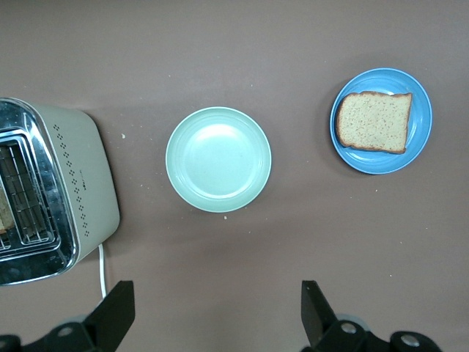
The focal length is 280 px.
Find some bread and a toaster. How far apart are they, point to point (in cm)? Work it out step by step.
Bread: pixel (371, 121), depth ≈ 53.5 cm
Toaster: pixel (59, 210), depth ≈ 37.9 cm
Offset in the image plane ≈ 51.7 cm
Depth offset = 53.5 − 37.9 = 15.6 cm
Total distance = √(offset in the image plane² + depth offset²) = √(51.7² + 15.6²) = 54.0 cm
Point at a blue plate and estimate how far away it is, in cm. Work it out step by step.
Pixel: (390, 81)
Edges: (381, 68), (381, 173)
Apparent size = 173 − 68 = 105 px
Actual size ≈ 19.9 cm
Depth = focal length × actual size / apparent size = 280 × 19.9 / 105 = 53.1 cm
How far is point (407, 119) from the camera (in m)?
0.537
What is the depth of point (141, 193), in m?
0.561
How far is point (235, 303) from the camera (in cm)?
60.4
